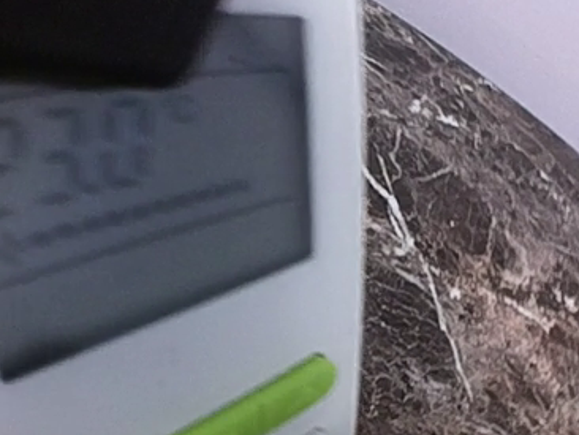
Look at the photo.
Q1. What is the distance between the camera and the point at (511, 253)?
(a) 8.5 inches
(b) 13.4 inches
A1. b

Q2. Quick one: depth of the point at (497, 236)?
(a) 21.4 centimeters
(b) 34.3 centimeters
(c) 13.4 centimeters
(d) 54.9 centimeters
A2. b

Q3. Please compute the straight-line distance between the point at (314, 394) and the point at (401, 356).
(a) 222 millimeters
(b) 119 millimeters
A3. a

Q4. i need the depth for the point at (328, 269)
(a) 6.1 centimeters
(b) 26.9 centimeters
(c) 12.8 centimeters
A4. a

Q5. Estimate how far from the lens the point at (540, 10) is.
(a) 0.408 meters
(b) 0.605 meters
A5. a

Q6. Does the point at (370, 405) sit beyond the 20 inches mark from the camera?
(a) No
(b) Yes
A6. a

